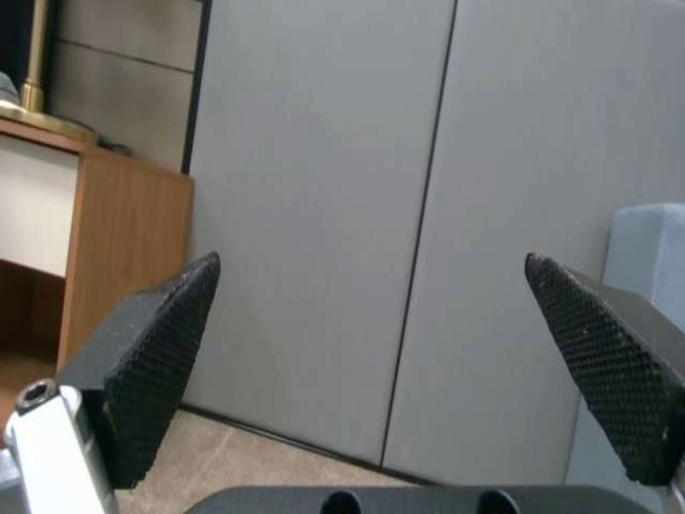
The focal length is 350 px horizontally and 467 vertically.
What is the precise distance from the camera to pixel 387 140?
29.98 inches

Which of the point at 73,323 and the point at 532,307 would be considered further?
the point at 532,307

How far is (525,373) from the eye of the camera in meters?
0.755

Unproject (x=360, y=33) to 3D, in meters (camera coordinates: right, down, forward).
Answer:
(0.038, -0.366, 0.751)

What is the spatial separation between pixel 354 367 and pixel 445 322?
223 mm

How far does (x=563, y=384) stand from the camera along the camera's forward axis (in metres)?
0.744

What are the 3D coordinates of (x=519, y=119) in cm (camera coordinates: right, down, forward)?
(36.4, -21.5, 71.3)

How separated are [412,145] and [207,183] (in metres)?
0.488

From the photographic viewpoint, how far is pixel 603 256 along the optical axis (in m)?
0.710

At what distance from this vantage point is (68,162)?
0.514 m

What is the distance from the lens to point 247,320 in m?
0.849

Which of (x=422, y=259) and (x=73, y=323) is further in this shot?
(x=422, y=259)

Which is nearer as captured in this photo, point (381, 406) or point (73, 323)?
point (73, 323)

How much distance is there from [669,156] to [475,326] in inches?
17.56

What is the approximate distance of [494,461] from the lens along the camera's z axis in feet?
2.572

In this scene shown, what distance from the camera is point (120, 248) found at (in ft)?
2.120

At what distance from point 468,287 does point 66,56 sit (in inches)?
42.11

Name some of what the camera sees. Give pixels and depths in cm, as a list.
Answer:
- wall panels (427, 213): 76.0 cm
